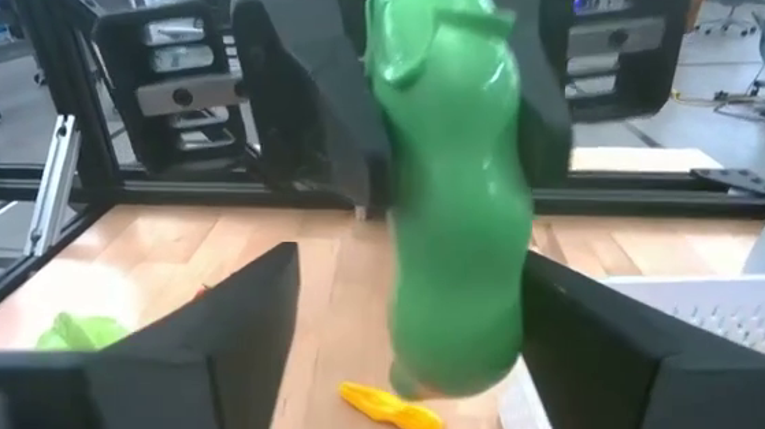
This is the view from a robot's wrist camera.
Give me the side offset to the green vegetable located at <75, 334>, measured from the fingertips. 19.1 centimeters to the left, more or less.
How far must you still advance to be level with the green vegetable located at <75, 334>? Looks like 13.9 centimeters.
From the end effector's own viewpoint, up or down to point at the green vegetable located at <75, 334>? Shift down.
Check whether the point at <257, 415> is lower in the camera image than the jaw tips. Yes.
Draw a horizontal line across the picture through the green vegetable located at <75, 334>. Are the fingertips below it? No.
